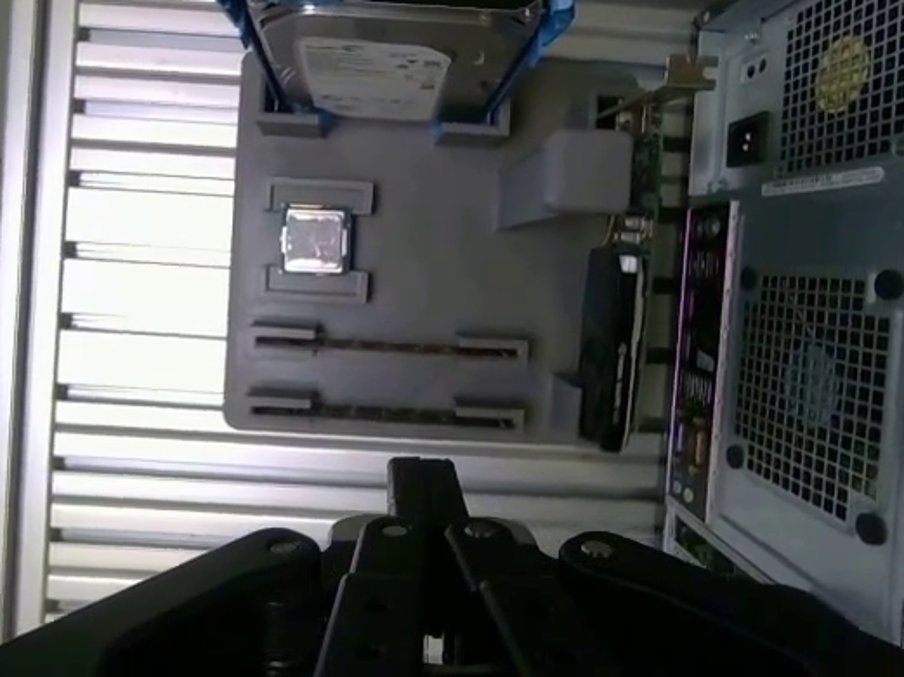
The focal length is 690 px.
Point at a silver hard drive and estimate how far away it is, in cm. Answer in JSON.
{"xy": [382, 59], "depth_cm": 26.7}
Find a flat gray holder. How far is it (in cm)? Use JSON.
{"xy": [512, 280], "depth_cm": 37.1}
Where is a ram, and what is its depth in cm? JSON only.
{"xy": [391, 344], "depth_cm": 36.9}
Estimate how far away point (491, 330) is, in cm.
37.1
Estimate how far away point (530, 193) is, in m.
0.277
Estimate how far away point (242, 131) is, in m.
0.370
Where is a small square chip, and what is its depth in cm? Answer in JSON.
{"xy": [316, 240], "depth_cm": 35.8}
